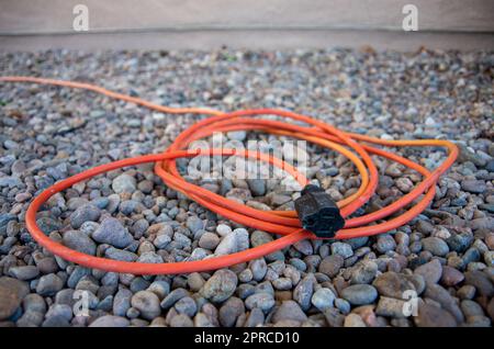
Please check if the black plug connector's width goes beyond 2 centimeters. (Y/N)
Y
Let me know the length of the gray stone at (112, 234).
3.4 centimeters
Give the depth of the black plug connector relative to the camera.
40.8 centimeters
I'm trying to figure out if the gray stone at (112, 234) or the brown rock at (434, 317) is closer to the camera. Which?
the brown rock
